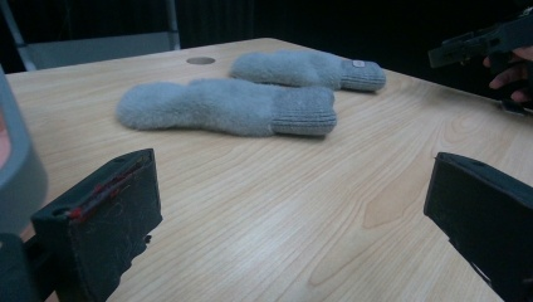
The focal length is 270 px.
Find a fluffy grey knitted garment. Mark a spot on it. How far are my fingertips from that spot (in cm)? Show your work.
Where the fingertips would meet: at (289, 169), depth ≈ 11.4 cm
Fluffy grey knitted garment: at (238, 107), depth ≈ 26.4 cm
Forward = object depth - fingertip depth = 26.4 - 11.4 = 15.0 cm
Right of the fingertips ≈ -3.7 cm
Down from the fingertips ≈ -5.0 cm
Distance = sqrt(forward^2 + right^2 + down^2) = sqrt(15.0^2 + (-3.7)^2 + (-5.0)^2) = 16.2 cm
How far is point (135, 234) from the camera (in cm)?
7.6
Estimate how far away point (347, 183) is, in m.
0.22
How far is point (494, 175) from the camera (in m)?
0.07
